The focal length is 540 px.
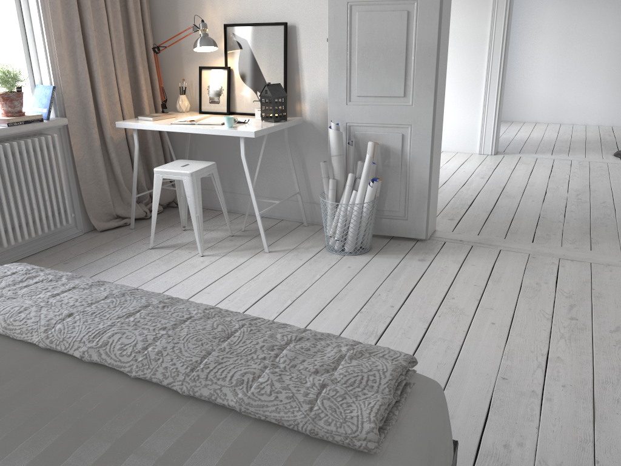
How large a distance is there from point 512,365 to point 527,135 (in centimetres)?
591

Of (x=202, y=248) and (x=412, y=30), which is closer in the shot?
(x=412, y=30)

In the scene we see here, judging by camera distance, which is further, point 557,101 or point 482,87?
point 557,101

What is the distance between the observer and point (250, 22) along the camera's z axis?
3.70 meters

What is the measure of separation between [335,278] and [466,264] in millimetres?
814

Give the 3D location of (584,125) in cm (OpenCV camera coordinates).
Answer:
(411, -158, 808)

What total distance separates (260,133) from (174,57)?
51.9 inches

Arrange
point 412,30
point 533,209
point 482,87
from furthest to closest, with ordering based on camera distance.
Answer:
point 482,87, point 533,209, point 412,30

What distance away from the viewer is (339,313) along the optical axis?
105 inches

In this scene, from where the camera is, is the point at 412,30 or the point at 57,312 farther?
the point at 412,30

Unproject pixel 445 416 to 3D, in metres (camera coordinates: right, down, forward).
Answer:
(0.30, 0.42, 1.22)

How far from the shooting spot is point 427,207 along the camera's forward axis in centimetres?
355

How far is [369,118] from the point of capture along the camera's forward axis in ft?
11.2

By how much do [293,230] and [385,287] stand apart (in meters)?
1.11

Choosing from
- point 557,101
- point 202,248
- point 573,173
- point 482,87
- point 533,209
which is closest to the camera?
point 202,248

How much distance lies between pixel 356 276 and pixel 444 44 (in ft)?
5.02

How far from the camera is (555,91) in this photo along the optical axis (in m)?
8.18

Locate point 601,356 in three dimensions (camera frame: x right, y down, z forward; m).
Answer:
(1.24, 0.53, 2.29)

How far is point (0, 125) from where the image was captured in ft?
10.5

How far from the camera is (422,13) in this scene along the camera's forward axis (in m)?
3.13

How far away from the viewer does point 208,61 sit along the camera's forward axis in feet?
12.9

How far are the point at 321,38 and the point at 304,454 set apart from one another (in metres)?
3.01

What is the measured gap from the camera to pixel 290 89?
3.72m
